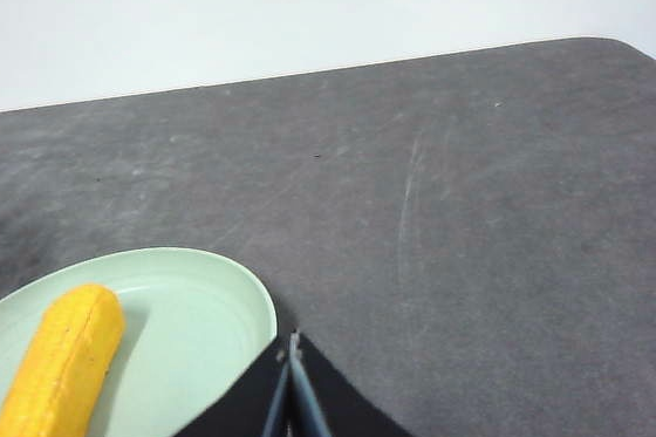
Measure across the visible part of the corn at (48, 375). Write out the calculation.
Physical size ≈ 4.1 cm
Endpoints: (20, 365), (98, 395)
Size in the image = √((98 − 20)² + (395 − 365)²) = 84 px
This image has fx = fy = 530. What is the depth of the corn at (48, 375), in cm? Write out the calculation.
Depth = focal length × physical size / size in the image = 530 × 4.1 / 84 = 25.9 cm
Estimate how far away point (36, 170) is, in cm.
58.8
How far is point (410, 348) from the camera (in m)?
0.287
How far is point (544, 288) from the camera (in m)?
0.310
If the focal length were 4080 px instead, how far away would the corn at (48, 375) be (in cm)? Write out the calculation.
Depth = focal length × physical size / size in the image = 4080 × 4.1 / 84 = 199.1 cm
